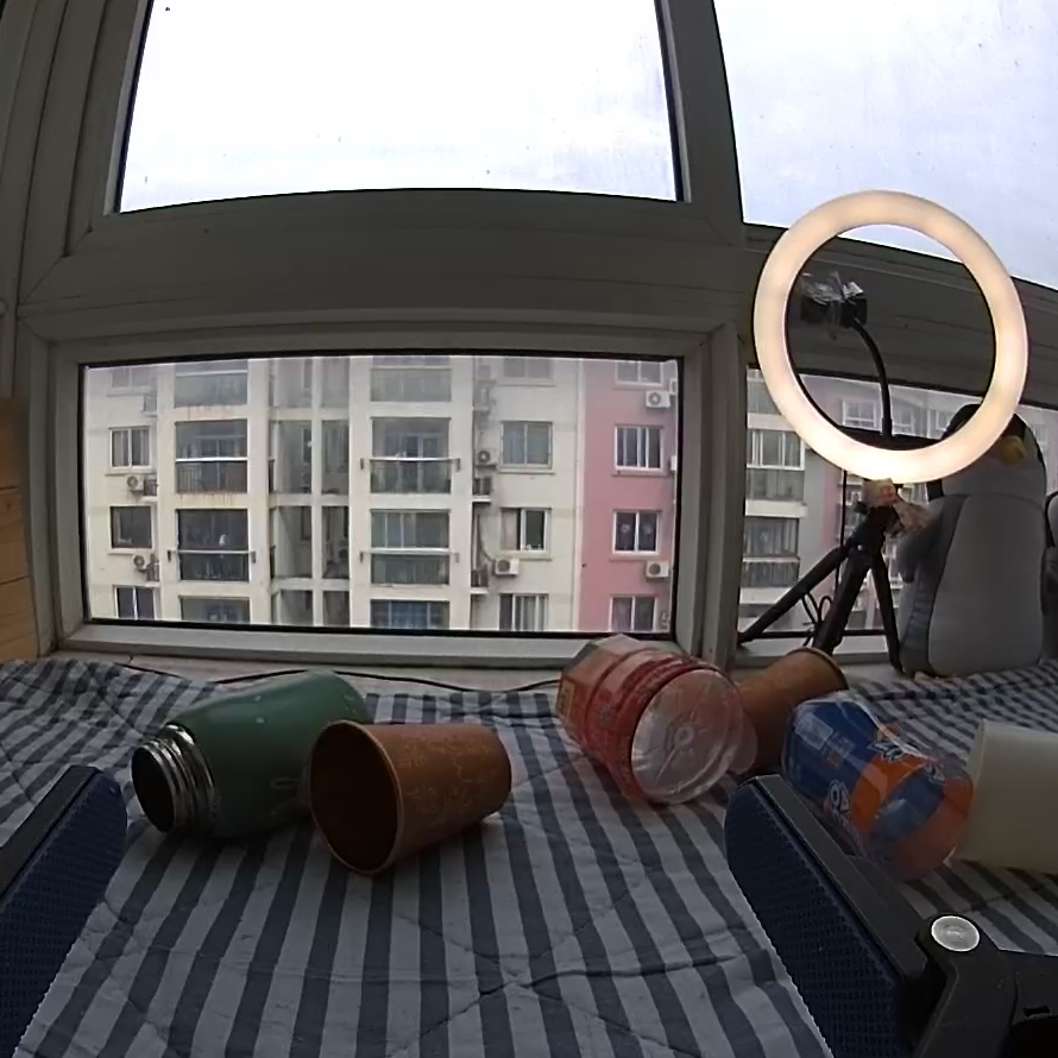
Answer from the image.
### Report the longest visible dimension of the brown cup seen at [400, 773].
~9.8 cm

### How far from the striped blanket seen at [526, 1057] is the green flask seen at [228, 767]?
~19.3 cm

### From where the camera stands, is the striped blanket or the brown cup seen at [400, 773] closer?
The striped blanket

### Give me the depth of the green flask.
~32.8 cm

